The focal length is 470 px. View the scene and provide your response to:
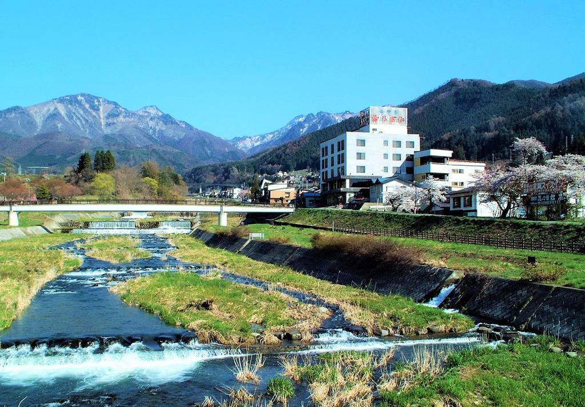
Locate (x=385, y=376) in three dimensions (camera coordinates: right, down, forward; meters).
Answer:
(2.60, 4.82, 13.21)

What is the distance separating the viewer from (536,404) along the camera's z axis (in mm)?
10625

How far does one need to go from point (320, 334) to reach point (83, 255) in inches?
1388

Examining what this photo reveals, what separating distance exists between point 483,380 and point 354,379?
328 centimetres

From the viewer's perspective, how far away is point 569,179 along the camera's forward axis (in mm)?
38375

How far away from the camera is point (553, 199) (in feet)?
135

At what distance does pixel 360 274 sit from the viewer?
29453mm

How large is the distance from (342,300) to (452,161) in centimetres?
6120

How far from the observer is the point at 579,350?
14.5 metres

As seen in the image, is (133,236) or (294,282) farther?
(133,236)

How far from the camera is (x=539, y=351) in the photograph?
47.1 feet

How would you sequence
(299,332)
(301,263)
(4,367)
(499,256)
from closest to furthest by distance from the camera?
(4,367) → (299,332) → (499,256) → (301,263)

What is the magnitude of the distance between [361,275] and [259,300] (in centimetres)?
872

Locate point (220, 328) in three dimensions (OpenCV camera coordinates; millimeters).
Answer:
(-2700, 4664, 17703)

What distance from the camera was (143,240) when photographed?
64312 mm

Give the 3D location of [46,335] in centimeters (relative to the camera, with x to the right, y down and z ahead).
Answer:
(-901, 482, 1736)

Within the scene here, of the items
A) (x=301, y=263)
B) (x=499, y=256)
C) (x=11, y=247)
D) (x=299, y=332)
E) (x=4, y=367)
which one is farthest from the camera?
(x=11, y=247)

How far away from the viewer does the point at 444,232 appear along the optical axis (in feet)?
134

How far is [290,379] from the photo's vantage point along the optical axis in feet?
43.4

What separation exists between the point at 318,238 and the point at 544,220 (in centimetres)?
1808

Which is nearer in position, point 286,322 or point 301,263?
point 286,322

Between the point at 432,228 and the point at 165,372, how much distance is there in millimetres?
33421

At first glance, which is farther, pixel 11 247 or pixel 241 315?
pixel 11 247
